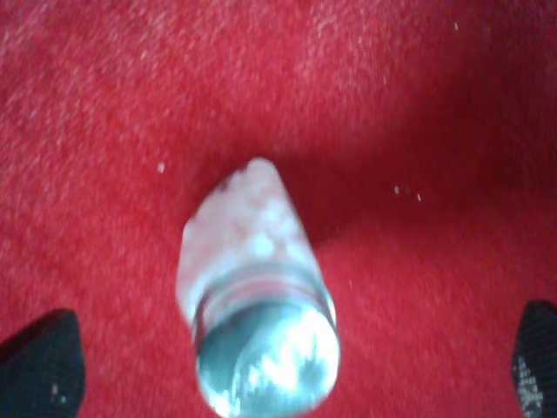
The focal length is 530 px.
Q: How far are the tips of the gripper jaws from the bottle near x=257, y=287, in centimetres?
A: 1.7 centimetres.
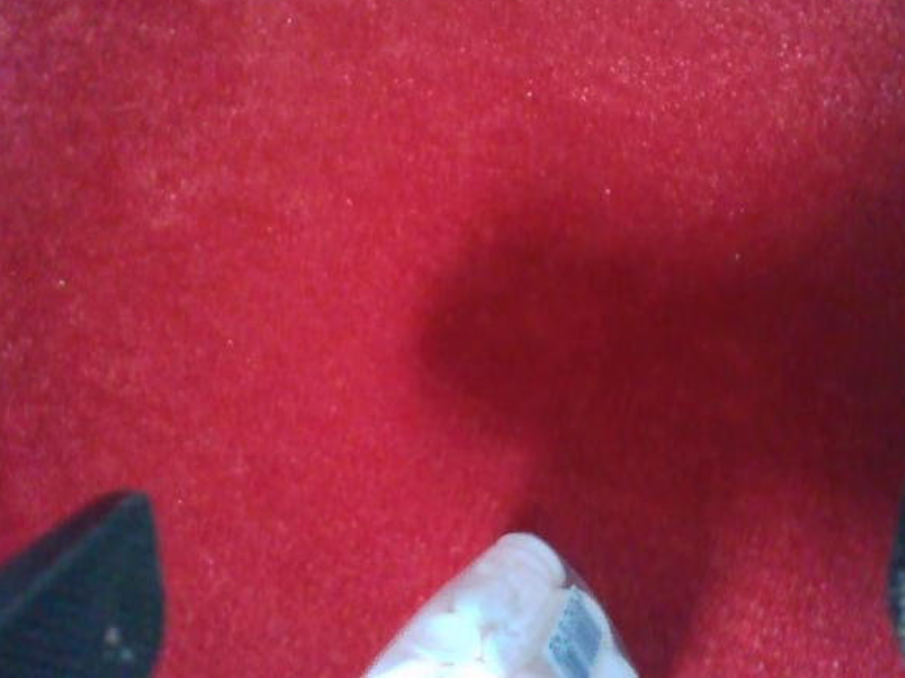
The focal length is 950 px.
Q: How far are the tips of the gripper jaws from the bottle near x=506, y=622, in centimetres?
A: 1.1 centimetres.
